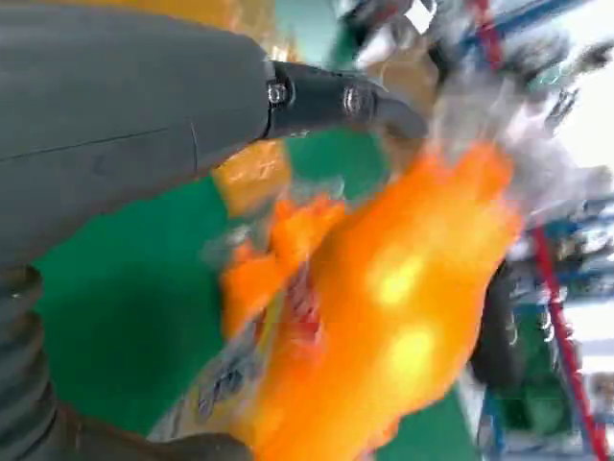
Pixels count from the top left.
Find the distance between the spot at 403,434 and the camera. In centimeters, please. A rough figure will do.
It's about 70 centimeters away.

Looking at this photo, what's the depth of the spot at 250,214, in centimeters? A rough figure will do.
It's roughly 47 centimeters from the lens.

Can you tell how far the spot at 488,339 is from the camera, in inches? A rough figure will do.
It's about 40 inches away.

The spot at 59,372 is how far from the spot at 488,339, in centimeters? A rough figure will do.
Best guess: 98 centimeters.

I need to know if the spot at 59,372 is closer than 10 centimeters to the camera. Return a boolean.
false

